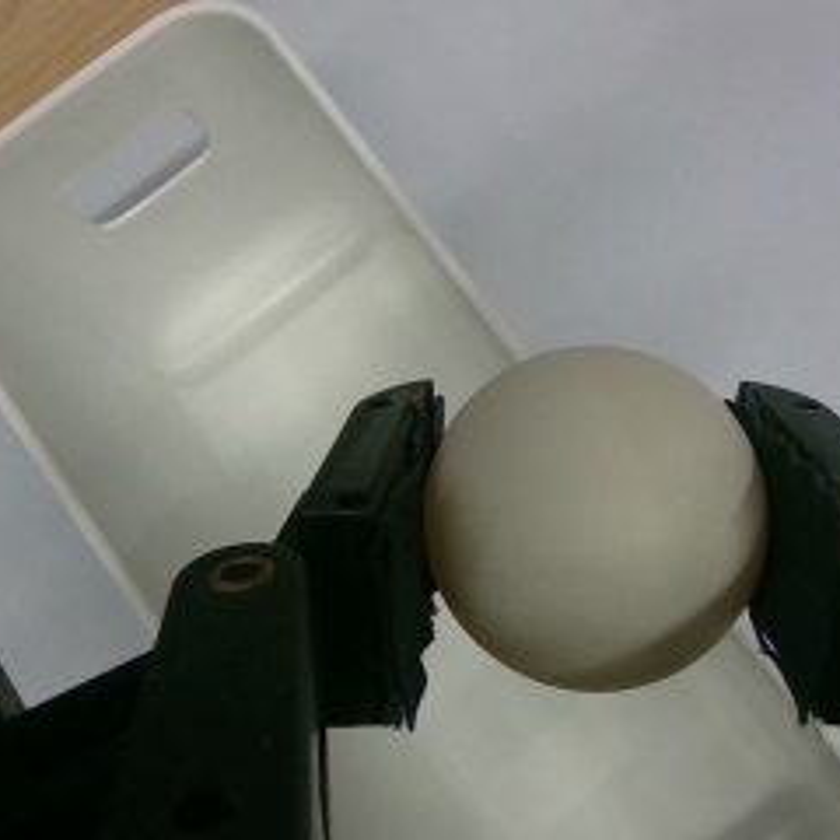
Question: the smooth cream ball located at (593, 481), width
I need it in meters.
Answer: 0.04 m.

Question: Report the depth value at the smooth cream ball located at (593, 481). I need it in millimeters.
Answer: 86 mm.

